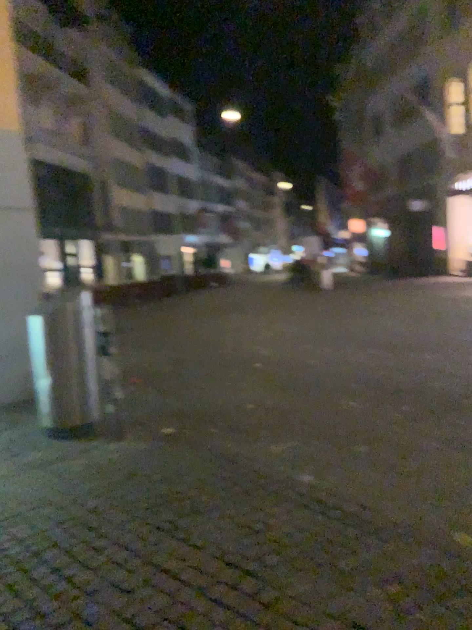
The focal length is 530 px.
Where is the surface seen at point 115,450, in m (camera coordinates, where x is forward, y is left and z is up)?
(4.16, 0.93, -1.11)

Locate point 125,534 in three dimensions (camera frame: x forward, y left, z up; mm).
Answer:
(2918, 601, -1239)

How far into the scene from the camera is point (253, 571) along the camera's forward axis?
251 centimetres

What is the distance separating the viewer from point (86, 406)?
183 inches

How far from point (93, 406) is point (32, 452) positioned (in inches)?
24.9

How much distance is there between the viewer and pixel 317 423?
4.44 m

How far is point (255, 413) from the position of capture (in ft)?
15.8

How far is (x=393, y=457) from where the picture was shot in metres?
3.64

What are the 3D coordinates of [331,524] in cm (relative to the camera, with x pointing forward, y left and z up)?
(287, -52, -117)

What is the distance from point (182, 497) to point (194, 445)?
863mm

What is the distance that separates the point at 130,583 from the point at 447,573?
57.2 inches

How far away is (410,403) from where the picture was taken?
4758 millimetres

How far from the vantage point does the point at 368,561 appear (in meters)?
2.52

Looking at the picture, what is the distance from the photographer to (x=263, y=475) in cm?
355

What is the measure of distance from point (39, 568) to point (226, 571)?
0.96 metres

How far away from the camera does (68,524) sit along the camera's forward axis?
3.08 metres
